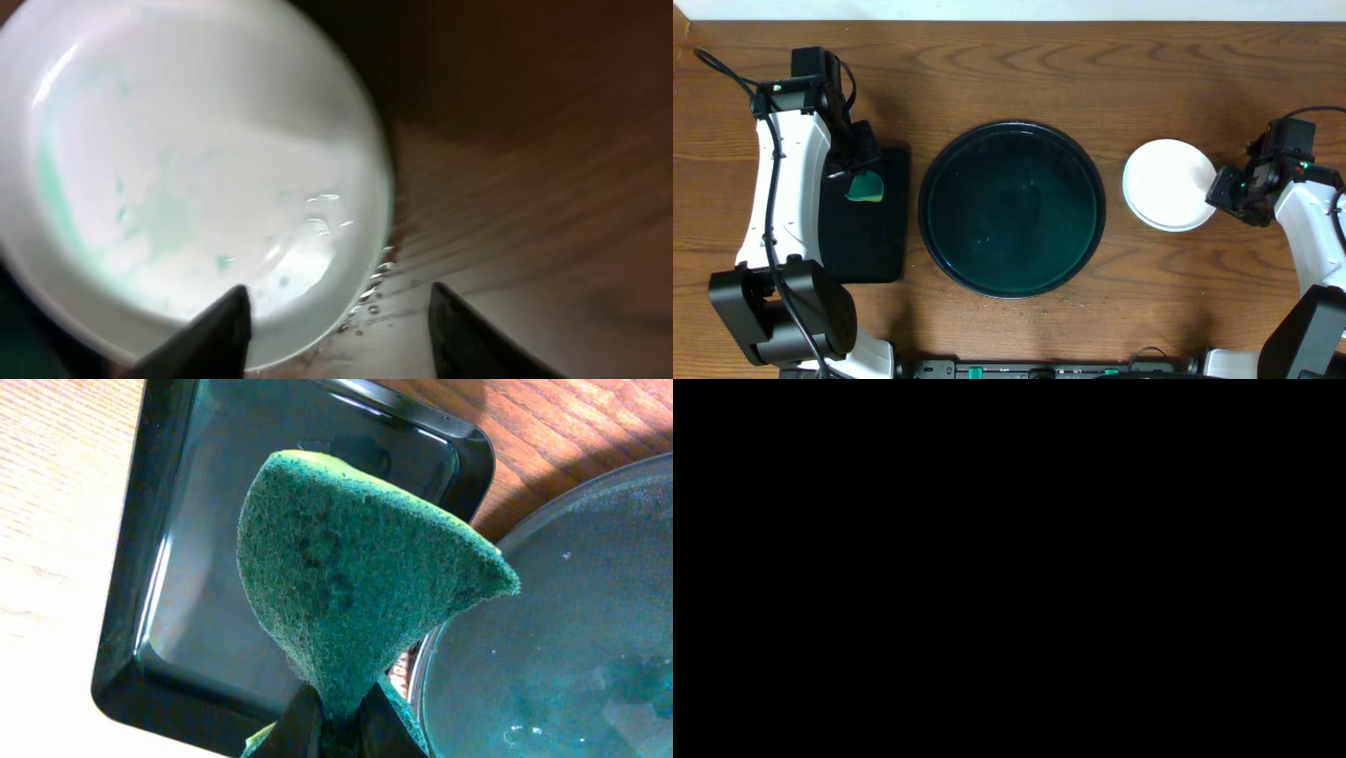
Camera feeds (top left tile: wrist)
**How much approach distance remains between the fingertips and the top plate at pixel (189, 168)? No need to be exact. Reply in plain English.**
About 83 millimeters, forward only.

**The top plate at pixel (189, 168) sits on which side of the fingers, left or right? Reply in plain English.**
Pretty sure it's left.

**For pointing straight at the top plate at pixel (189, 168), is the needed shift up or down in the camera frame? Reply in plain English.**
Go up to aim at the top plate at pixel (189, 168).

